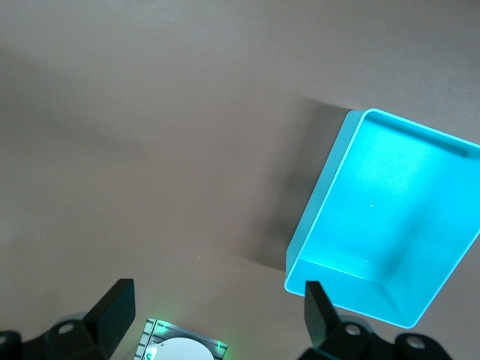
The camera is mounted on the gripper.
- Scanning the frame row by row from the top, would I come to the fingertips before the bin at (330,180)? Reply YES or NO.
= NO
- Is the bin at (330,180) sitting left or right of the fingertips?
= right
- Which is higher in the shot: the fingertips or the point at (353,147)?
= the point at (353,147)
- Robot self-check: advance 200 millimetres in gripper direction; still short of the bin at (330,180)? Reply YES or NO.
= YES
